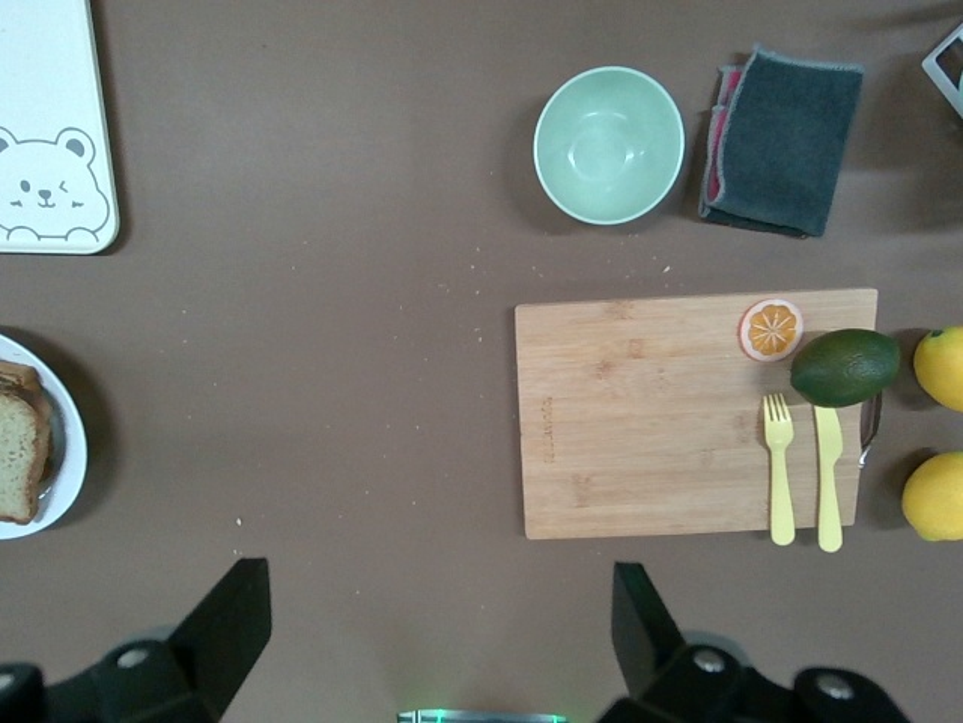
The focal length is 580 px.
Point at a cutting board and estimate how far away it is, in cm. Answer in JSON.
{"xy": [661, 414], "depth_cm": 55.4}
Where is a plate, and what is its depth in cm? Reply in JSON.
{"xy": [68, 452], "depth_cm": 56.9}
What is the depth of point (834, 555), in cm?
59.8
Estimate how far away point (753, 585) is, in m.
0.609
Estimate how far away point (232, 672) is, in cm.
12.8
